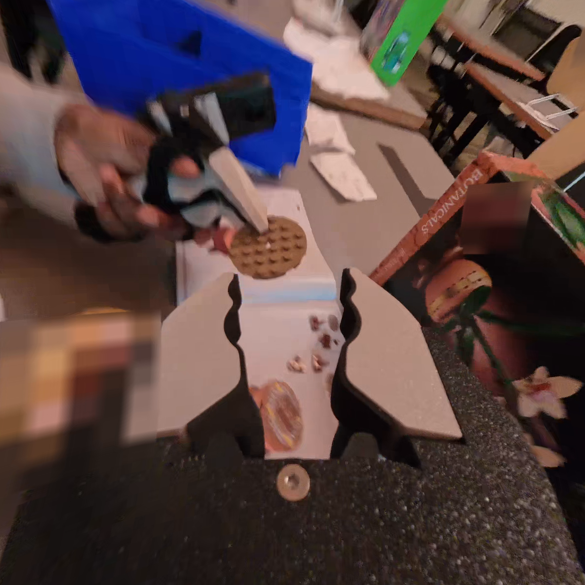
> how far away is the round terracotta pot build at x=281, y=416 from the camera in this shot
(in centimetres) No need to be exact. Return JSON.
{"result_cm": 24}
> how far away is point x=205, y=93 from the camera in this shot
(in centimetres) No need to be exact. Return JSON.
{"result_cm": 23}
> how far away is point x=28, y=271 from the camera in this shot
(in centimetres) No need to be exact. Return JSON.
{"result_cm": 24}
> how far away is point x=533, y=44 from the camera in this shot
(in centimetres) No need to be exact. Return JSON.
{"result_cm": 213}
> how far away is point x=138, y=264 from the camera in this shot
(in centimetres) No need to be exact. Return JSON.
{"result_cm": 28}
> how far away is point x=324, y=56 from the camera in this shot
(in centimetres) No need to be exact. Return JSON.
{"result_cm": 64}
